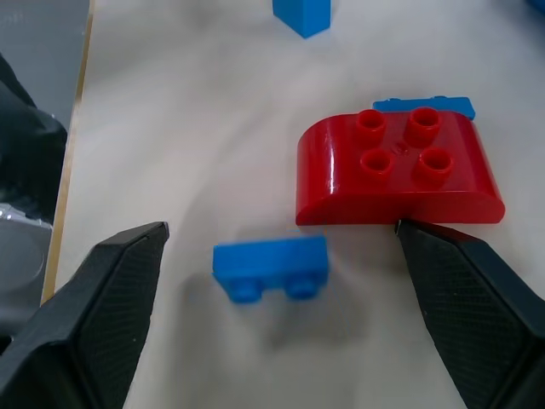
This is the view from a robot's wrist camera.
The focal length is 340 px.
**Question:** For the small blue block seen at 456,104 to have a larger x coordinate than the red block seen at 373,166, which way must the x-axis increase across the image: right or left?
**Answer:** right

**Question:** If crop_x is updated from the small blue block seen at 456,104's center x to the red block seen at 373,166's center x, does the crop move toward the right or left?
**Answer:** left

